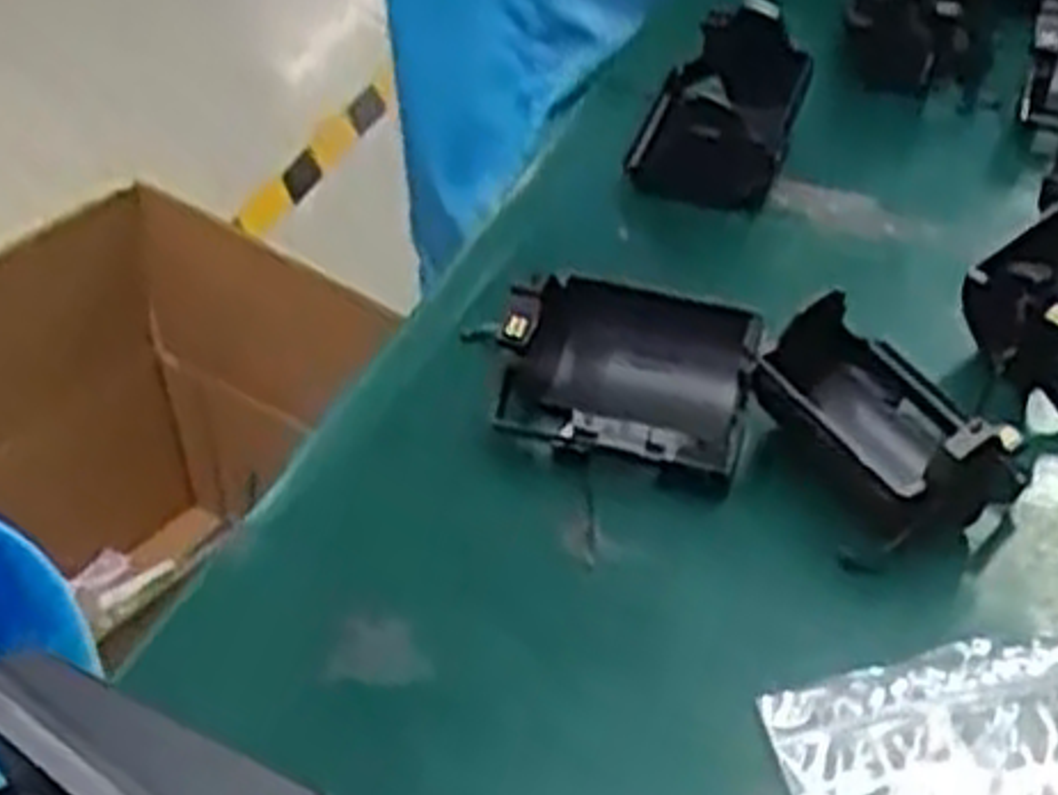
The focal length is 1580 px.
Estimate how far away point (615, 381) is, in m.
0.43
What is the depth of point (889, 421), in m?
0.42
